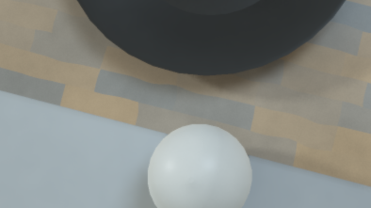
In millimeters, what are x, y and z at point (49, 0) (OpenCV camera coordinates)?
(-103, -79, 380)

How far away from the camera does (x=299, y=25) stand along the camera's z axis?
32.6 centimetres

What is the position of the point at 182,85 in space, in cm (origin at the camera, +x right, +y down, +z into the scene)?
(-0.2, -1.4, 35.7)

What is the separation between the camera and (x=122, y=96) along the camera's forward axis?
36.4 centimetres

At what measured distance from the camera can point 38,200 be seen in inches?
14.63

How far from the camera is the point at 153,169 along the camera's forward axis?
301mm

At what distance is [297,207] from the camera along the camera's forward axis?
337 millimetres

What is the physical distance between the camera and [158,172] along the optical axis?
295 millimetres

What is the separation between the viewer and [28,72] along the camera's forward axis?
0.379 metres

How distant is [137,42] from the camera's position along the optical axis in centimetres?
34.4

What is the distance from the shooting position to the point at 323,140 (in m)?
0.336
